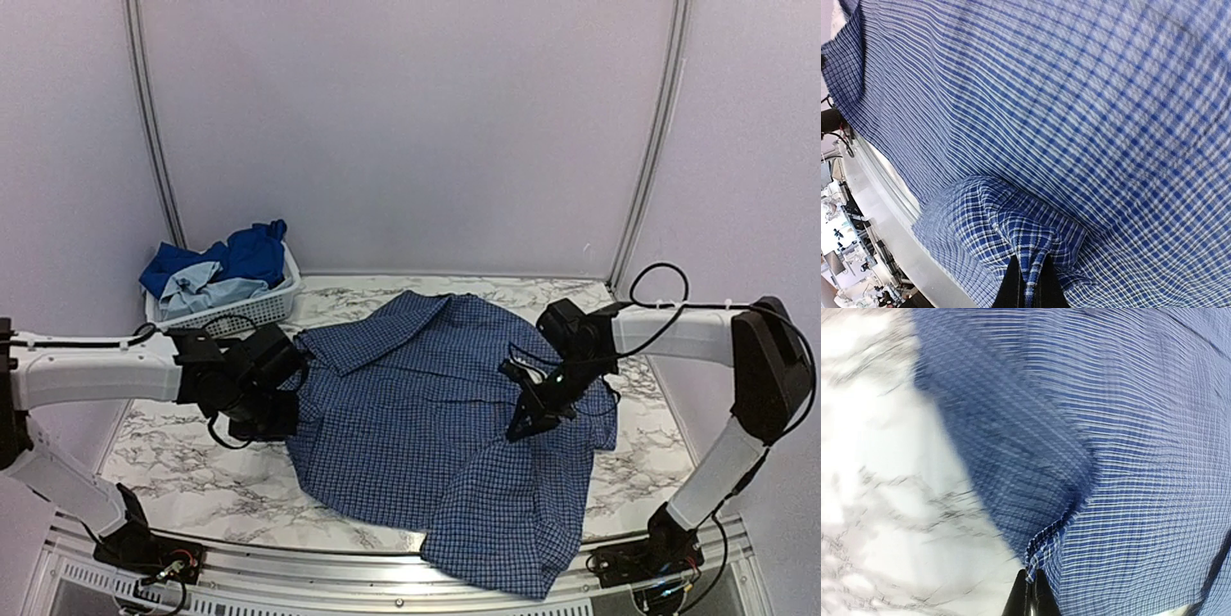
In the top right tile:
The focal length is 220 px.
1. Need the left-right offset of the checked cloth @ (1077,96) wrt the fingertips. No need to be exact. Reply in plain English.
Compared with the fingertips, the checked cloth @ (1077,96) sits off to the side by 1in right.
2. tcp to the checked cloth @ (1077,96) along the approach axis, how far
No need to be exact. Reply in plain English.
The gripper's remaining advance to be level with the checked cloth @ (1077,96) is 2in.
